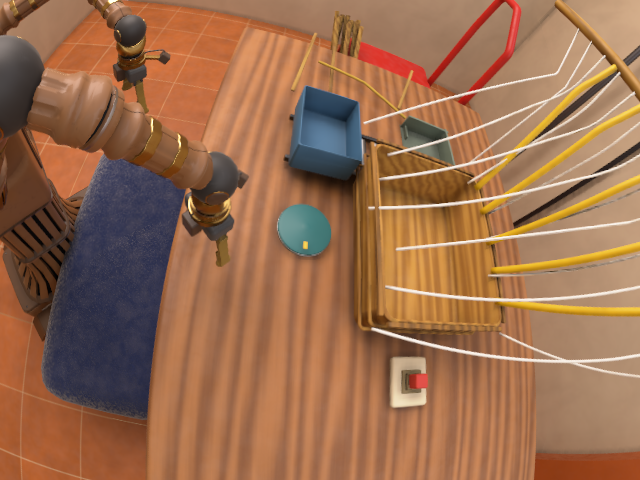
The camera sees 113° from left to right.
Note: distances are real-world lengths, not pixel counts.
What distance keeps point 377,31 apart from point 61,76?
2699 mm

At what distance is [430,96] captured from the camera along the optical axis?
4.007 feet

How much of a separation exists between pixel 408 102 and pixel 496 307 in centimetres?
82.6

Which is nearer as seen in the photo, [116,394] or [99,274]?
[116,394]

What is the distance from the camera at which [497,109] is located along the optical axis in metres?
2.433

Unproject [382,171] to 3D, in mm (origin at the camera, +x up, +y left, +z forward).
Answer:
(178, -162, 821)

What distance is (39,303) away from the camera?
85.6 centimetres

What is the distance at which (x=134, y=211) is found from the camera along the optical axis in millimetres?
936

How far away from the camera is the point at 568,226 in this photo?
5.525 ft

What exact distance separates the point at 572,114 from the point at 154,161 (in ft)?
8.228

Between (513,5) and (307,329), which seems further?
(513,5)

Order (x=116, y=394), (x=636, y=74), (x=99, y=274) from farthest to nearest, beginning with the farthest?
(x=636, y=74)
(x=99, y=274)
(x=116, y=394)

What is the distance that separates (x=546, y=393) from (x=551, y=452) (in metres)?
0.407

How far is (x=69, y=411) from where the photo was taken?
0.895 m

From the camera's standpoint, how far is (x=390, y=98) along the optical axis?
1.103 metres

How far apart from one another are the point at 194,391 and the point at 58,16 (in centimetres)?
248.3

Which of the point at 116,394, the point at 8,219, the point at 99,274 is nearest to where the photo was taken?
the point at 8,219

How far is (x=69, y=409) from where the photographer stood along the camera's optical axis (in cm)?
89.8

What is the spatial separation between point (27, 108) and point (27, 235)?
71.9 cm

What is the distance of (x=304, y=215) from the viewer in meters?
0.754

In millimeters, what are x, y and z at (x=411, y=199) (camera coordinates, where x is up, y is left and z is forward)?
(116, -263, 903)

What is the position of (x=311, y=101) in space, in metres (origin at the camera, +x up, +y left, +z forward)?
(0.384, 0.024, 0.845)

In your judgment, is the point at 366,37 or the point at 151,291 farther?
the point at 366,37
